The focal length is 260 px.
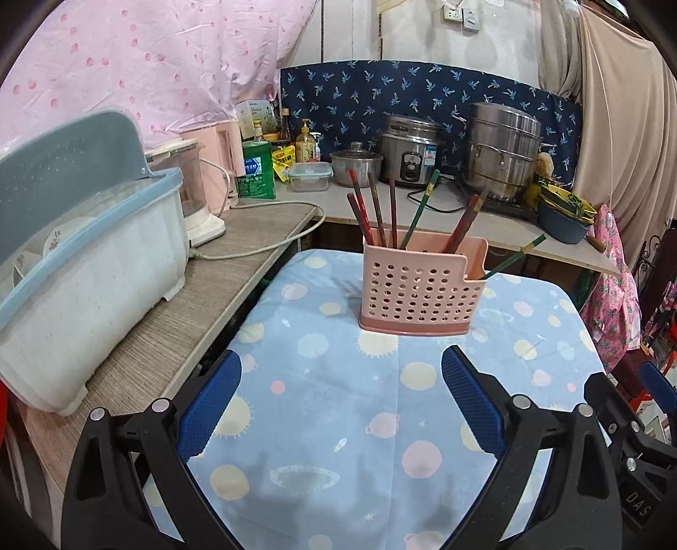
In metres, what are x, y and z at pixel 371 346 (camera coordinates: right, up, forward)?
(0.048, -0.108, 0.380)

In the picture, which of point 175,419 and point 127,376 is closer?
point 175,419

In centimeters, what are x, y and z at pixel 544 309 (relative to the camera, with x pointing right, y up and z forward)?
(43.6, -7.4, 42.2)

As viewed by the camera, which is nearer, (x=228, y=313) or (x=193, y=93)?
(x=228, y=313)

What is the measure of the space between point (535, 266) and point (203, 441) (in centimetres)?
98.7

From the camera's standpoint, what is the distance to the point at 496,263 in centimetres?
70.6

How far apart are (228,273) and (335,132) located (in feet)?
3.258

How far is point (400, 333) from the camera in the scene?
39.5 cm

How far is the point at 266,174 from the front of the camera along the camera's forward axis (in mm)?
720

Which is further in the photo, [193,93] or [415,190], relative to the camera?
[415,190]

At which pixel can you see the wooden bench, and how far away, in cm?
[203, 305], 35.5 cm

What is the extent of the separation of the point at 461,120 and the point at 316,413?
3.346 feet

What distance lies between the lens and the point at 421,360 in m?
0.353

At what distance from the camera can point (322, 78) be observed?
37.19 inches

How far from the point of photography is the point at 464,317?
37.8cm

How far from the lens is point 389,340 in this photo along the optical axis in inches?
15.28

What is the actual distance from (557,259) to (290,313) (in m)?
0.743

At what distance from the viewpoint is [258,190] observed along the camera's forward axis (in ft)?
2.379

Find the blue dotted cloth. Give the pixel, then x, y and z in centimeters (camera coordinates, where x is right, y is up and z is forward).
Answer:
(339, 423), at (0.0, -18.1, 27.8)
